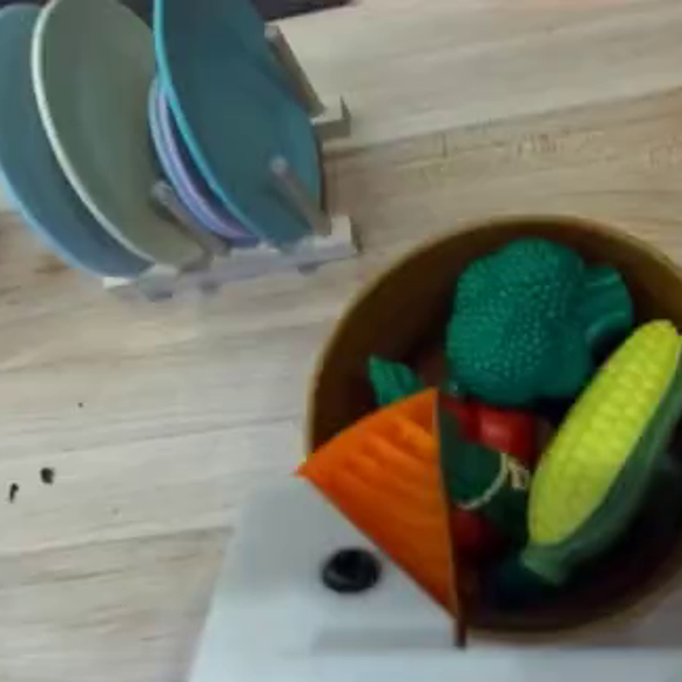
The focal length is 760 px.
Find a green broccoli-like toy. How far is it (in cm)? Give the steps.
Pixel: (544, 307)
Opposite edges: (503, 403), (567, 248)
Span in the image = sqrt((567 - 503)**2 + (403 - 248)**2) = 168 px
True span ~ 5.3 cm
Depth = focal length * true span / span in the image = 760 * 5.3 / 168 = 24.0 cm
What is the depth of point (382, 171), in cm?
38.3
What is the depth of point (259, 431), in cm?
35.6
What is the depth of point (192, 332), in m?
0.376
